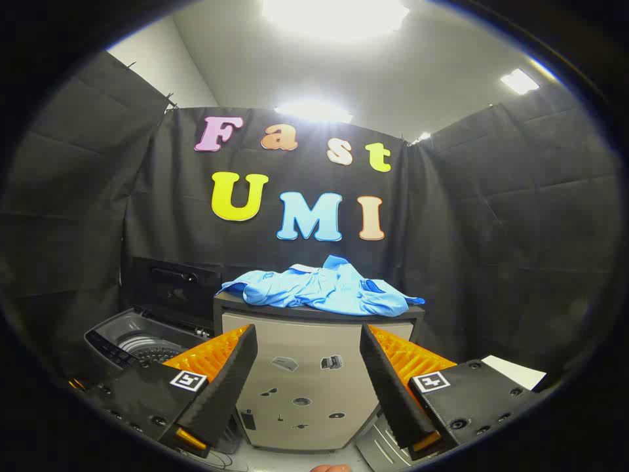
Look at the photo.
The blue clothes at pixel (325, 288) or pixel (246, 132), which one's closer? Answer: The blue clothes at pixel (325, 288)
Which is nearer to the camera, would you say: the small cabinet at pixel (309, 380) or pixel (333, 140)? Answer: The small cabinet at pixel (309, 380)
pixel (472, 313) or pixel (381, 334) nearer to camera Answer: Pixel (381, 334)
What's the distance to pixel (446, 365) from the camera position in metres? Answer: Approximately 0.076 meters
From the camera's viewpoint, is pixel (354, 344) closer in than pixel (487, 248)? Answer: Yes
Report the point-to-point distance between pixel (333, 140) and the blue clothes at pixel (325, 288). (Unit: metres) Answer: Approximately 1.202 meters
